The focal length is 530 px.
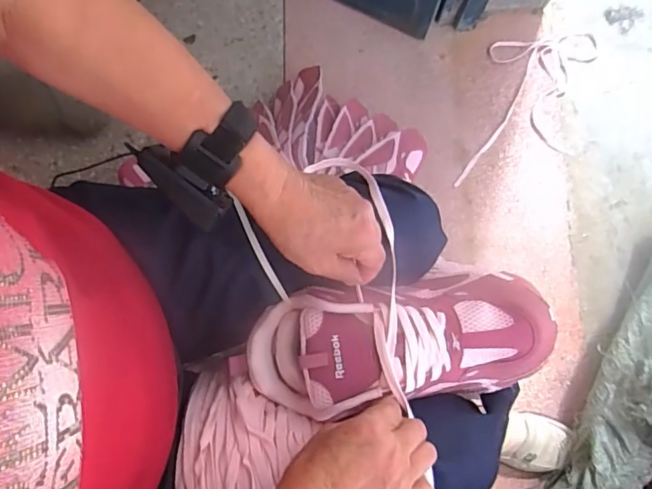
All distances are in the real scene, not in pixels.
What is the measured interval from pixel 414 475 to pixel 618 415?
0.543m

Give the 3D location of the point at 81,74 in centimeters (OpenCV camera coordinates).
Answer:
(-14.1, -9.8, 30.1)

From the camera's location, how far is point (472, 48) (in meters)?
1.027

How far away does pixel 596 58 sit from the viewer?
1090 mm

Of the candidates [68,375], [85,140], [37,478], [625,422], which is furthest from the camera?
[85,140]

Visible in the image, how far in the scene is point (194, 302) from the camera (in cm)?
45.0

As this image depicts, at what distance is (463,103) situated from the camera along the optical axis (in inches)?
39.10

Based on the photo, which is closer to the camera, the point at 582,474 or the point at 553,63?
the point at 582,474

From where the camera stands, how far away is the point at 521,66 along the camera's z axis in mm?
1026

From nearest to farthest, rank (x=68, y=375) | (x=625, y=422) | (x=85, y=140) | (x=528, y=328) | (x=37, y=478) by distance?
1. (x=37, y=478)
2. (x=68, y=375)
3. (x=528, y=328)
4. (x=625, y=422)
5. (x=85, y=140)

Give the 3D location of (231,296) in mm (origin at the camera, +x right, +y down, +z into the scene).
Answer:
(-82, 45, 456)

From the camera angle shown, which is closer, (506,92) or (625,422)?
(625,422)

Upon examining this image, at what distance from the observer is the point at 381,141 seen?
810 millimetres

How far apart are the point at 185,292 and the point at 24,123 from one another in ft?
2.067

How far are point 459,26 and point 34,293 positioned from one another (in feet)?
3.173

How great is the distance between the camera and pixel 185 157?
34.2 centimetres

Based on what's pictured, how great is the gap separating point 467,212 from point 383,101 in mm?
258

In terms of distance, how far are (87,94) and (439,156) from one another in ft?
2.444

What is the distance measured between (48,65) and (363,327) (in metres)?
0.284

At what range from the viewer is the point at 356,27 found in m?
1.007

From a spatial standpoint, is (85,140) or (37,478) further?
(85,140)

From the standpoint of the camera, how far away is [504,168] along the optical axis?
97.0 cm

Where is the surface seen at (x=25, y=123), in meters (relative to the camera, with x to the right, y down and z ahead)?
(-0.506, -0.203, 0.877)
